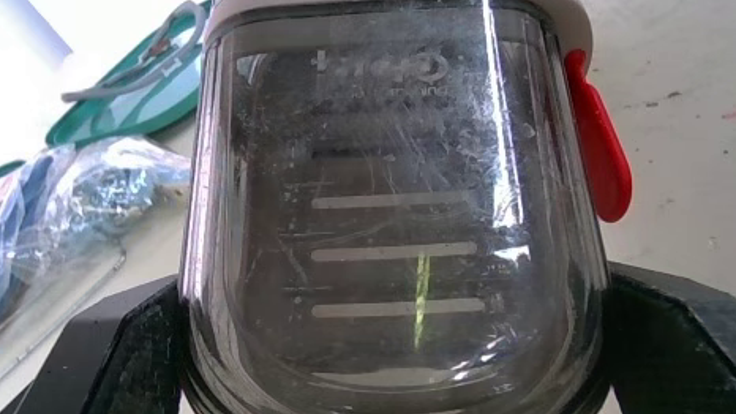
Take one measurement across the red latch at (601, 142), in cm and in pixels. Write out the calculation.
Physical size: about 3.0 cm
Edges: (578, 51), (620, 218)
Size in pixels = sqrt((620 - 578)^2 + (218 - 51)^2) = 172 px
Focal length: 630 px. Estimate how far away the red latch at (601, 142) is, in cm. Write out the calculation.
Distance = focal length * physical size / size in pixels = 630 * 3.0 / 172 = 11.0 cm
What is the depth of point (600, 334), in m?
0.09
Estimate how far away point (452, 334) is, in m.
0.08
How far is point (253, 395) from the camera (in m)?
0.08
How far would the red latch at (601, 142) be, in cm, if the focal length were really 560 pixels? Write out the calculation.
Distance = focal length * physical size / size in pixels = 560 * 3.0 / 172 = 9.8 cm
